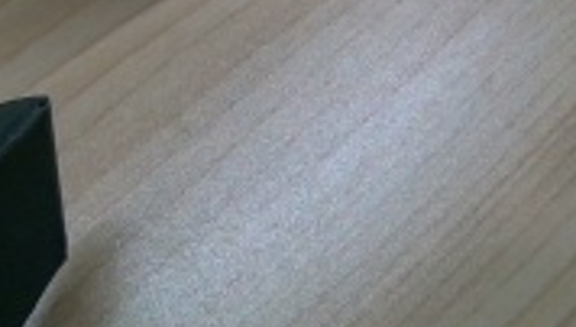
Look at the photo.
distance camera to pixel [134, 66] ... 13 centimetres
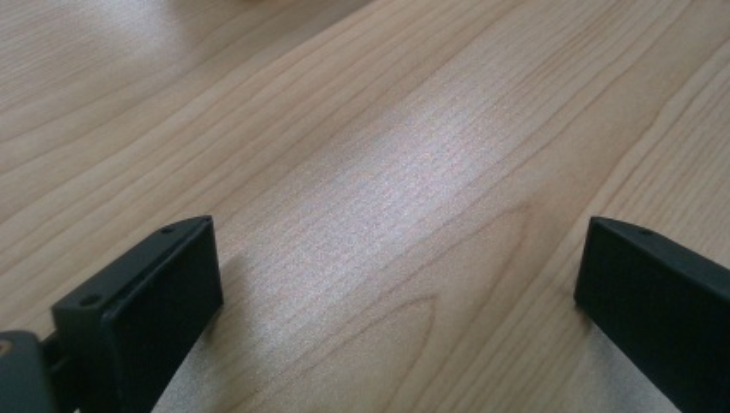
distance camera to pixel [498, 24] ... 15 centimetres
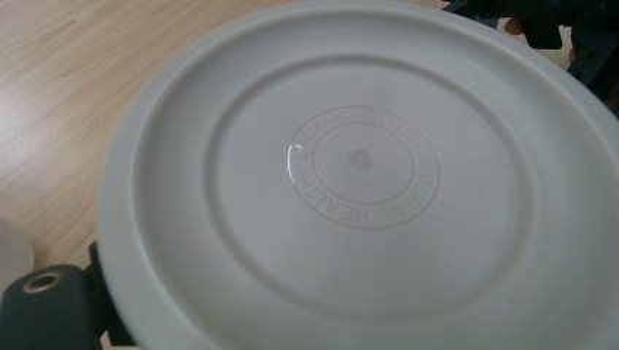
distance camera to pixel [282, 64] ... 12 centimetres
